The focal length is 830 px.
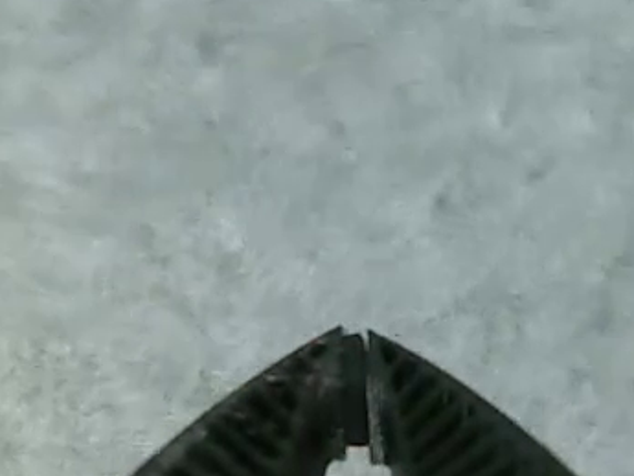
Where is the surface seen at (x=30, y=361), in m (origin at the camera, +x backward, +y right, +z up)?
(-0.271, -0.090, -0.039)

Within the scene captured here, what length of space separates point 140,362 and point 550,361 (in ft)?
0.435

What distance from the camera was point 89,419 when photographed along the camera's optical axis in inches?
10.79

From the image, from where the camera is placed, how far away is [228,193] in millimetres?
260

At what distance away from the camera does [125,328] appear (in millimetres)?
269

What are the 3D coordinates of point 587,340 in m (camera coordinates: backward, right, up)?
(-0.266, 0.088, -0.034)

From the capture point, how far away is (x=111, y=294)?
26.7 cm

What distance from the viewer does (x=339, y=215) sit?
260 millimetres

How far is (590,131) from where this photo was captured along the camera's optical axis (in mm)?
254

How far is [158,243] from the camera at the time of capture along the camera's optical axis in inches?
10.37

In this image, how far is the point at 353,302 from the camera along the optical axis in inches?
10.45

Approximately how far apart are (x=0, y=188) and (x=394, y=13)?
0.129 meters

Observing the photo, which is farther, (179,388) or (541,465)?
(179,388)

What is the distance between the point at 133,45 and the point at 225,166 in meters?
0.044

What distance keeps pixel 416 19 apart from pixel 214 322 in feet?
0.370

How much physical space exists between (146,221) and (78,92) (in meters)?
0.042

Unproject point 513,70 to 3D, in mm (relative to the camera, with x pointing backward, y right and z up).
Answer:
(-252, 60, 51)

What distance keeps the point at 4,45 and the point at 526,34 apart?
15.4 cm

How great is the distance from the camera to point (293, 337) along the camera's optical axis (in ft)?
0.880

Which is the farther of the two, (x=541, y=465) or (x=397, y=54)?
(x=397, y=54)
